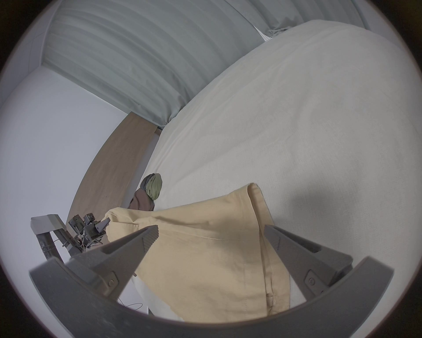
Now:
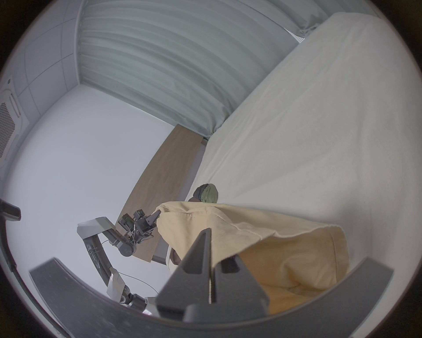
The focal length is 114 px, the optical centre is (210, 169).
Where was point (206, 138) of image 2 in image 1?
[160, 128]
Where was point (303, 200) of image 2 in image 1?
[232, 182]
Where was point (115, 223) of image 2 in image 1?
[65, 223]
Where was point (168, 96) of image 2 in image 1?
[124, 81]
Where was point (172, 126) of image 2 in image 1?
[125, 113]
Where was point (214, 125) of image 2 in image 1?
[169, 114]
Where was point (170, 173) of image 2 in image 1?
[119, 165]
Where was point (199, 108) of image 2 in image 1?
[155, 95]
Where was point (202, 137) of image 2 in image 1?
[156, 127]
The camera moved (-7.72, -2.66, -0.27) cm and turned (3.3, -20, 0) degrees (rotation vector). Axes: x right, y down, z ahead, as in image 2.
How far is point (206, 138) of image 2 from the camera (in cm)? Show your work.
Match in image 1: (160, 128)
Lens distortion: too large to triangulate
Depth by eye ≈ 151.9 cm
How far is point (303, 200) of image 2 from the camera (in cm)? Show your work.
Match in image 1: (232, 182)
Lens distortion: too large to triangulate
Depth by eye ≈ 18.7 cm
